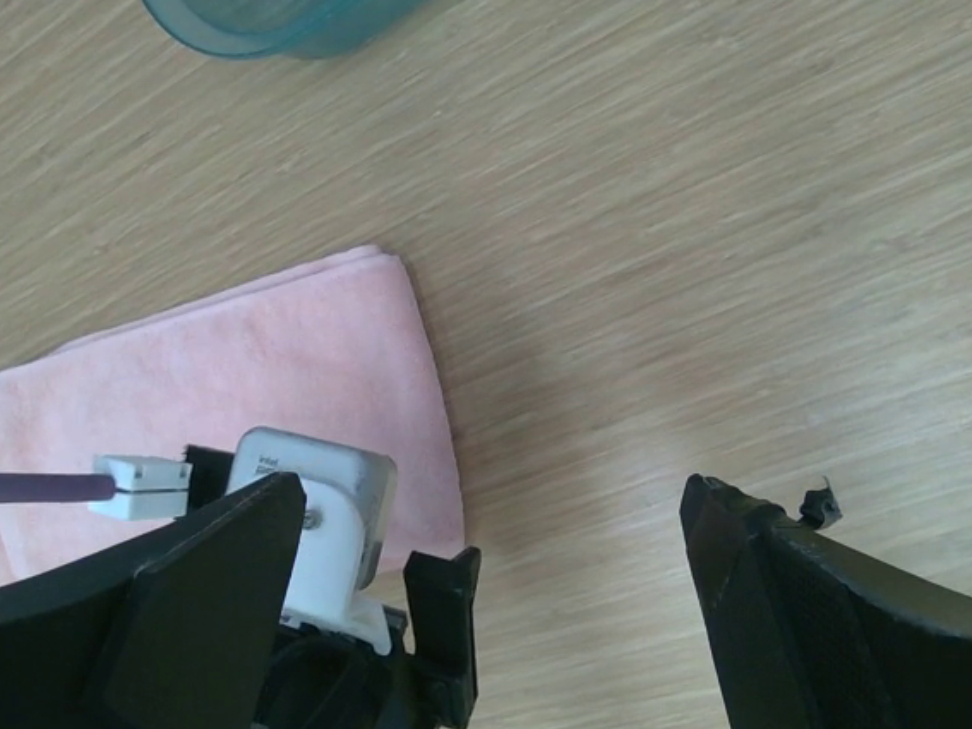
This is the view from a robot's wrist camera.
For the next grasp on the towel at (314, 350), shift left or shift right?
left

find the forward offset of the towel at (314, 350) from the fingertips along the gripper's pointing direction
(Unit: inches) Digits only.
7.9

